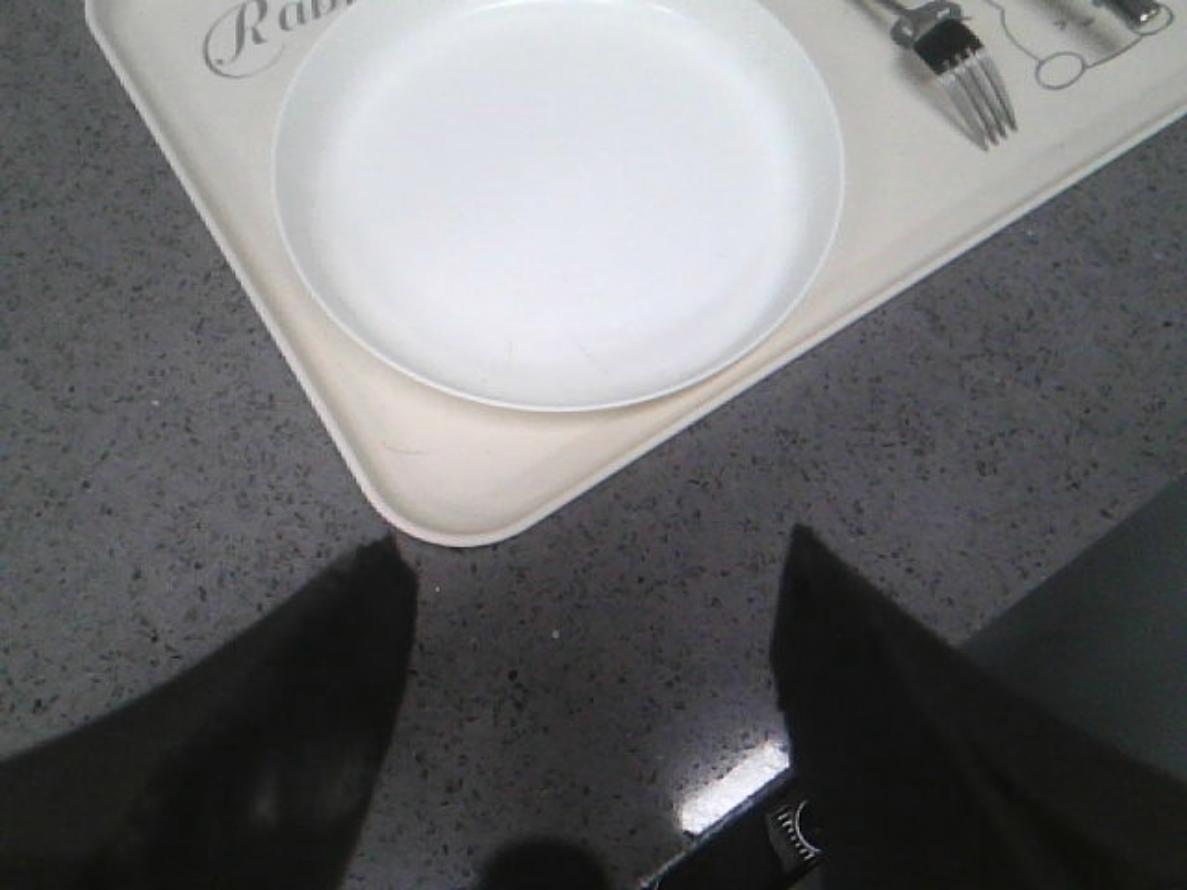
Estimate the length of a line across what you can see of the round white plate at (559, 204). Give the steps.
Real size ≈ 18.1 cm
Edge pixels: (277, 204), (839, 204)
Apparent size = 839 - 277 = 562 px
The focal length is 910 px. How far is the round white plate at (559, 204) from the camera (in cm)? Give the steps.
Distance from the camera = focal length · real size / apparent size = 910 · 18.1 / 562 = 29.3 cm
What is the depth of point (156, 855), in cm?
6.6
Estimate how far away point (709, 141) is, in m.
0.32
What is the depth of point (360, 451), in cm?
27.3
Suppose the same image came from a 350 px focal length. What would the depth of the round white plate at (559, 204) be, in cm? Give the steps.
Distance from the camera = focal length · real size / apparent size = 350 · 18.1 / 562 = 11.3 cm
